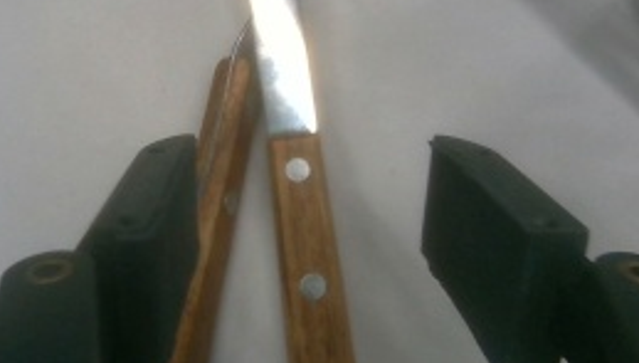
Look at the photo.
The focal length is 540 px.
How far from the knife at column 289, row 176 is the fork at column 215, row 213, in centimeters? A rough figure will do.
2

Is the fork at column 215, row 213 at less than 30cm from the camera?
Yep

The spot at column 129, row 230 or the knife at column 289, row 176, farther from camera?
knife at column 289, row 176

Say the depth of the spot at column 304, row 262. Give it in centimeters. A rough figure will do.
13

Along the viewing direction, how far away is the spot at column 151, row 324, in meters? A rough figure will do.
0.07

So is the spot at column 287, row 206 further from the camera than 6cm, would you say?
Yep

